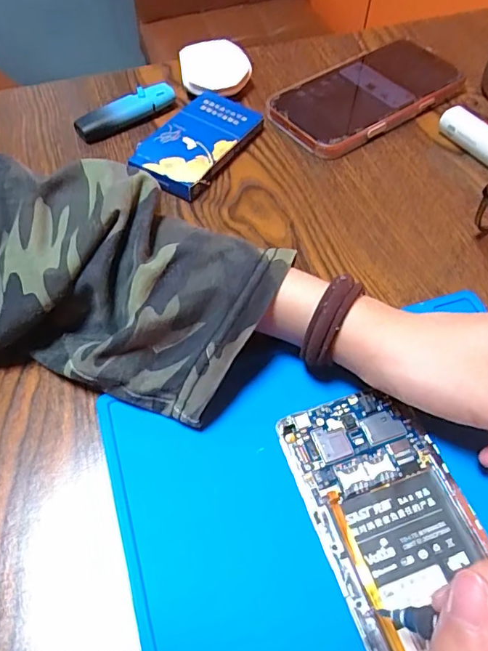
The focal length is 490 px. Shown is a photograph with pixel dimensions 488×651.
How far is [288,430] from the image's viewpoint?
0.248 meters

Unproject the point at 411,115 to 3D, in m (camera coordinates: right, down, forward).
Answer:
(0.135, -0.170, 0.396)

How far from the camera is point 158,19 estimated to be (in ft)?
3.807

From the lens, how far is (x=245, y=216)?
1.122 ft

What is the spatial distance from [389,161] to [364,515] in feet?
0.865

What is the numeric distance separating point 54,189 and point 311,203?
0.175 m

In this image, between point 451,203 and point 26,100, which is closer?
point 451,203

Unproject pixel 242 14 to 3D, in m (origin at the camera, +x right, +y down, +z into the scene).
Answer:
(-0.004, -0.752, 1.186)

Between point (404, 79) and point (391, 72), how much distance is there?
0.014 metres

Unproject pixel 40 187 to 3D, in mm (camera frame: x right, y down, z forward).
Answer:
(-103, -69, 248)

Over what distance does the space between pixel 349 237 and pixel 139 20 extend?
1.119m

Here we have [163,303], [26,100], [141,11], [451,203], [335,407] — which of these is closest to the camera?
[163,303]

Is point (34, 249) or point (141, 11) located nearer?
point (34, 249)

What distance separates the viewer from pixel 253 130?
0.382 metres

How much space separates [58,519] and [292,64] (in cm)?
43.0

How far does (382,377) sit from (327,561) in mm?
86

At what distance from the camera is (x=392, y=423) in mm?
247

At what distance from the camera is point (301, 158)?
14.65 inches

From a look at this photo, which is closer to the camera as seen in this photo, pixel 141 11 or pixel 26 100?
pixel 26 100

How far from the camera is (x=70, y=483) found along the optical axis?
0.242 m

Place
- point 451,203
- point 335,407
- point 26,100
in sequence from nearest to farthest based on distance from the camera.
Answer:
point 335,407
point 451,203
point 26,100

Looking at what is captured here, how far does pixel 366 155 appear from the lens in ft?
1.242

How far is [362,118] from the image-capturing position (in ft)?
1.316
